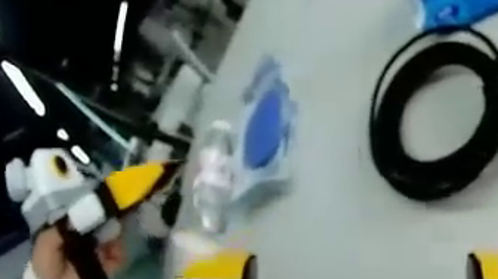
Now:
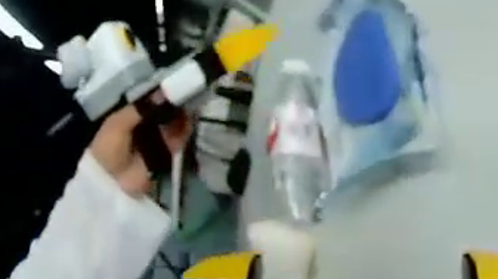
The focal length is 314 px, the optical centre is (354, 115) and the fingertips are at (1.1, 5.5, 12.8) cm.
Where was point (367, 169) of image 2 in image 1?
[250, 191]
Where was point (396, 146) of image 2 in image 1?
[267, 179]
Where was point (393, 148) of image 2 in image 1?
[266, 180]
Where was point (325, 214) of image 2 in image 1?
[227, 229]
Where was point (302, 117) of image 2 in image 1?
[220, 160]
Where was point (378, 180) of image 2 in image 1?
[257, 202]
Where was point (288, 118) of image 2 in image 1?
[211, 159]
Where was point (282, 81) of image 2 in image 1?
[211, 134]
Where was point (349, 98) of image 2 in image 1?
[251, 150]
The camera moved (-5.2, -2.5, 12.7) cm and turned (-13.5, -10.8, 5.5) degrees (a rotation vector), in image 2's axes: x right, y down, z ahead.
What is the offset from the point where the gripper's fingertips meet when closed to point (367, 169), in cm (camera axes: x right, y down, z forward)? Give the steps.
Match in image 1: (250, 191)
Lens distortion: too large to triangulate
Depth by eye ≈ 20.5 cm
Right of the camera = (x - centre x) · depth / focal length = (367 - 354) · 20.5 / 314 = 0.8 cm
Down from the camera = (y - centre y) · depth / focal length = (169 - 115) · 20.5 / 314 = 3.5 cm
Offset = (right, down, depth) - fingertips = (0.8, 3.5, 20.5) - (1.1, 5.5, 12.8) = (-0.3, -2.0, 7.7) cm
Would closing now pinch that exact spot? no
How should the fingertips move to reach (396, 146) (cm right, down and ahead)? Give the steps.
Match in image 1: (267, 179)
Lens distortion: too large to triangulate
Depth by eye ≈ 20.0 cm
Right of the camera = (x - centre x) · depth / focal length = (396 - 354) · 20.0 / 314 = 2.7 cm
Down from the camera = (y - centre y) · depth / focal length = (146 - 115) · 20.0 / 314 = 2.0 cm
Offset = (right, down, depth) - fingertips = (2.7, 2.0, 20.0) - (1.1, 5.5, 12.8) = (1.6, -3.5, 7.2) cm
Would closing now pinch that exact spot? no
